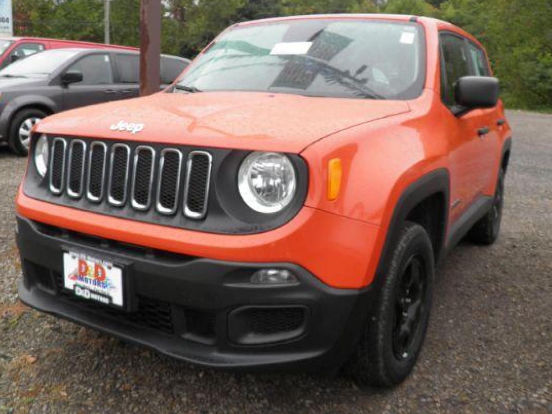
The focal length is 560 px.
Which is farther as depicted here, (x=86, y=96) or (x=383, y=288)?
(x=86, y=96)

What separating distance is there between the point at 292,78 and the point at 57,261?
1.45m

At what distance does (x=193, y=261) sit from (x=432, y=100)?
5.18 feet

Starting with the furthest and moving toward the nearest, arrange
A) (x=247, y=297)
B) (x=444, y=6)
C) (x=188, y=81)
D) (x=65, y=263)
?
(x=444, y=6), (x=188, y=81), (x=65, y=263), (x=247, y=297)

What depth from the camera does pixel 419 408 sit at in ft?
7.73

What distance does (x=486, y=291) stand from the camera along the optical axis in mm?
3660

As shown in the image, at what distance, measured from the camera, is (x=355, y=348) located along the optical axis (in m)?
2.19

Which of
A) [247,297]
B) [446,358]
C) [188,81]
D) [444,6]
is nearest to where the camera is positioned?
[247,297]

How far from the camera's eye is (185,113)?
92.9 inches

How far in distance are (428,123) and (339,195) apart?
97 cm

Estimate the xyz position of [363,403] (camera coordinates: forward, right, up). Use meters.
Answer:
(2.38, 0.37, -0.82)

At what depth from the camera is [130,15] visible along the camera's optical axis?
4222 cm

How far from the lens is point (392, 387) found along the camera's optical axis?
2443 millimetres

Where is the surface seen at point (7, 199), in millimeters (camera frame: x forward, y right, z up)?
(5486, -2633, 72)

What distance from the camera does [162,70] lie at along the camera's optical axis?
28.6ft

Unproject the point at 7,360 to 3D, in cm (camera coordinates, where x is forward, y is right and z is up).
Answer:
(267, -127, -73)

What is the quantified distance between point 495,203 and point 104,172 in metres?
3.51

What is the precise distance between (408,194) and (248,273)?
774mm

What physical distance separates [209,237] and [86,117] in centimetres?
95

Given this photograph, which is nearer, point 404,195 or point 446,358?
point 404,195

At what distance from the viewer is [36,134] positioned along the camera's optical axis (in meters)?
2.55

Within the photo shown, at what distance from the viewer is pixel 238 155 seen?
1.94 meters

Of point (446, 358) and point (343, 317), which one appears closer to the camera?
point (343, 317)
